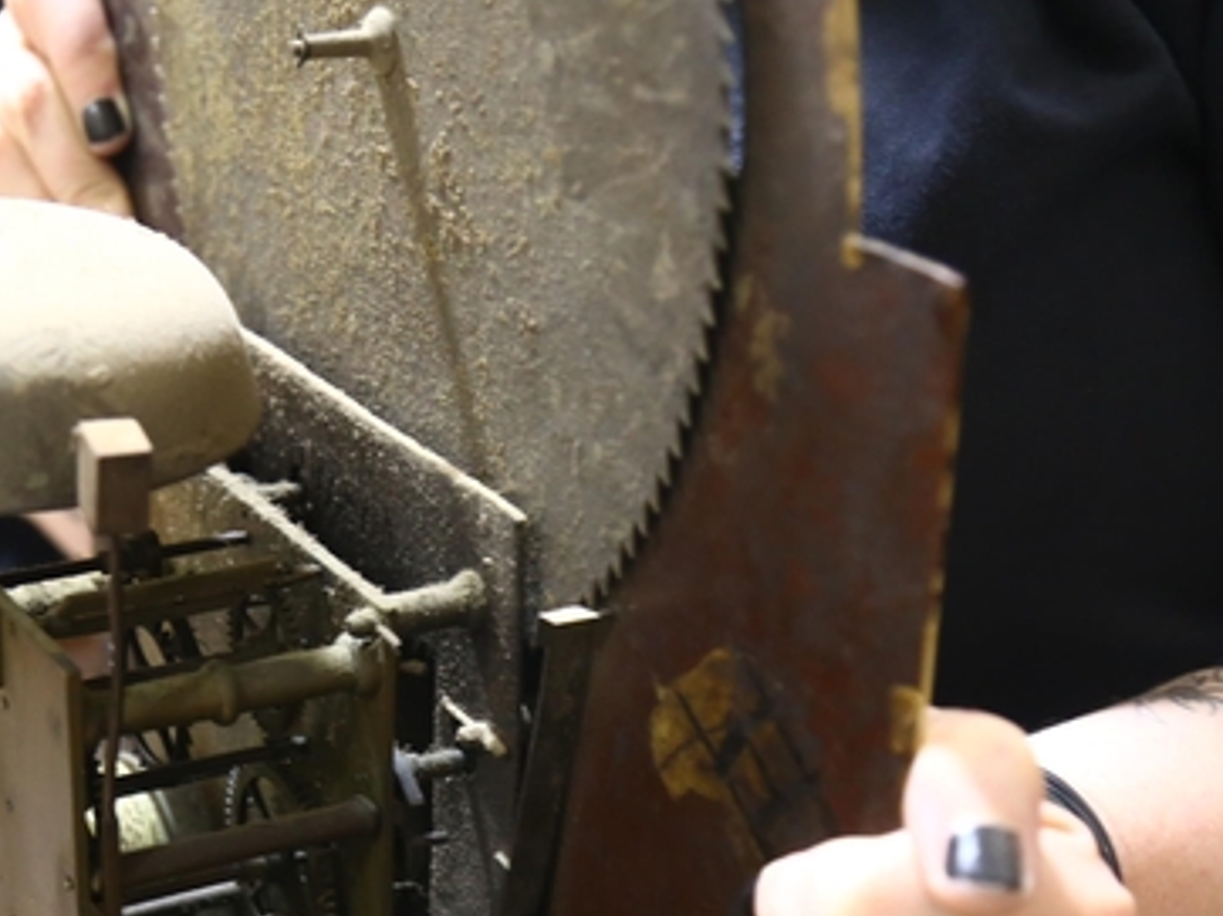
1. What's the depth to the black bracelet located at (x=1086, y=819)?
0.598 m
